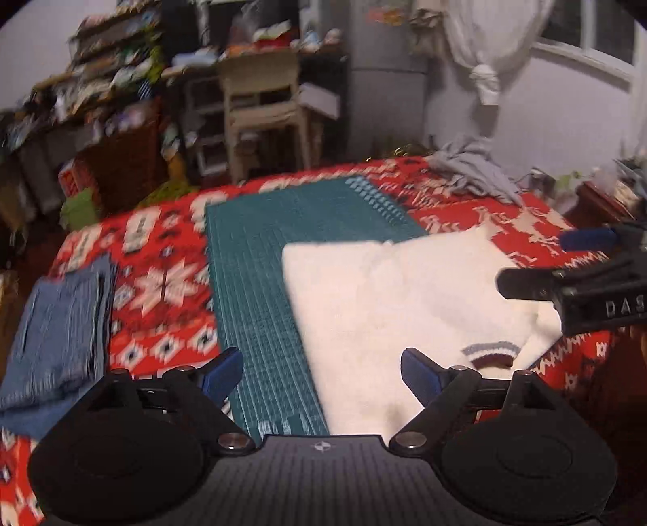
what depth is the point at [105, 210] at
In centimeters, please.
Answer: 151.2
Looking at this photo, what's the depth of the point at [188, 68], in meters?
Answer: 1.101
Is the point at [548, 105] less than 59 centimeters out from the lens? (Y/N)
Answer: N
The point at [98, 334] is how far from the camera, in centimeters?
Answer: 26.5
